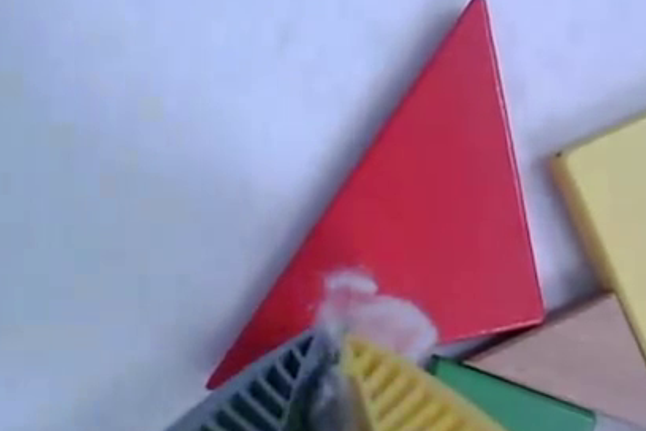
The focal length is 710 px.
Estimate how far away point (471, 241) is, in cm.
14.0
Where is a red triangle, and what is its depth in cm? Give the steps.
Location: (426, 216)
Edges: (341, 188), (534, 323)
Apparent span = √((534 − 341)² + (323 − 188)²) = 236 px
Real span ≈ 4.6 cm
Depth = focal length × real span ÷ apparent span = 710 × 4.6 ÷ 236 = 13.8 cm
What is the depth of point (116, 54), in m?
0.144
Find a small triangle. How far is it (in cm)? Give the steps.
Location: (580, 358)
Edges: (569, 401), (606, 295)
Apparent span = √((606 − 569)² + (401 − 295)²) = 112 px
Real span ≈ 2.2 cm
Depth = focal length × real span ÷ apparent span = 710 × 2.2 ÷ 112 = 13.9 cm
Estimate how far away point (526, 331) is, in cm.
14.3
